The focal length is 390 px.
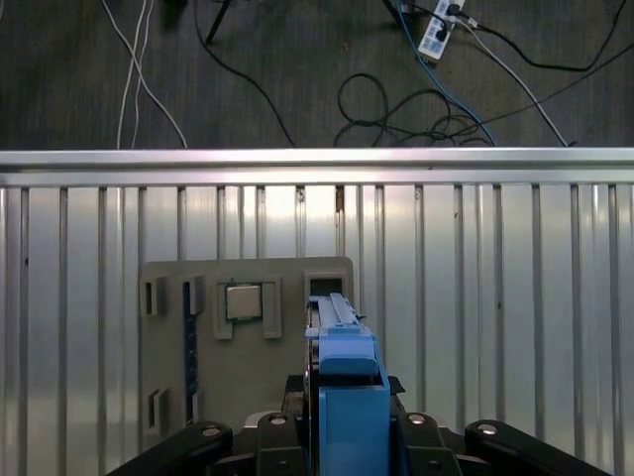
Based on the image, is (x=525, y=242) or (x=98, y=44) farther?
(x=98, y=44)

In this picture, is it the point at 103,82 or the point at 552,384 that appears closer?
the point at 552,384

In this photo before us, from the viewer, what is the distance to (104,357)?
0.395 metres

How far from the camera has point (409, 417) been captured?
11.8cm

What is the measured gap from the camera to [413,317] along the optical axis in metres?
0.395

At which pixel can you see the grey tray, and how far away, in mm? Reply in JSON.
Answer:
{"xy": [253, 388], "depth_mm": 384}

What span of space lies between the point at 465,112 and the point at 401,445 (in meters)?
1.327

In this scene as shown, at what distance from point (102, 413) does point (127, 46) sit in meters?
1.242

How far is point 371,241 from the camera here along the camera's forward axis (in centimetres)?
39.7

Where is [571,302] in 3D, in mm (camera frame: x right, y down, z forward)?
(261, 62, 396)

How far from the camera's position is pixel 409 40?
1252 mm

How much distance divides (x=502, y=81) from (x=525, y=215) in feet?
3.510

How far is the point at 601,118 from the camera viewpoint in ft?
4.150

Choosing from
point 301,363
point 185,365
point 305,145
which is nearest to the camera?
point 185,365

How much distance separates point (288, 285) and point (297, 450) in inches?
11.48

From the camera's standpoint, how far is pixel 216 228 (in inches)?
15.61

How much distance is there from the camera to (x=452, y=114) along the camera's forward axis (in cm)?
125.6

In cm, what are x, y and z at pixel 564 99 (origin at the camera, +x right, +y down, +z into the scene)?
(81.3, -46.5, 126.6)
